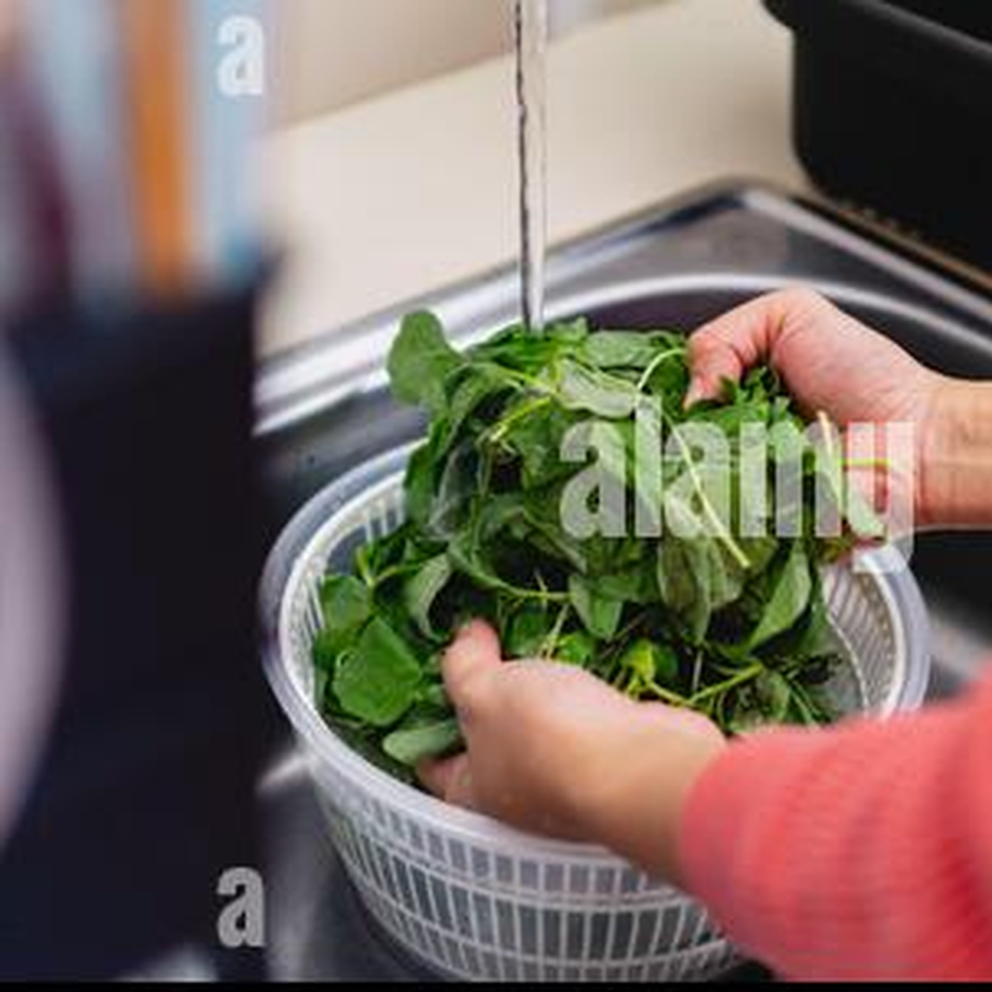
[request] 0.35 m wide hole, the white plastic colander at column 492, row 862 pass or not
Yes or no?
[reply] Yes
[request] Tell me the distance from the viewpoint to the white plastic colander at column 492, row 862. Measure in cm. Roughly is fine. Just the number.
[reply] 104
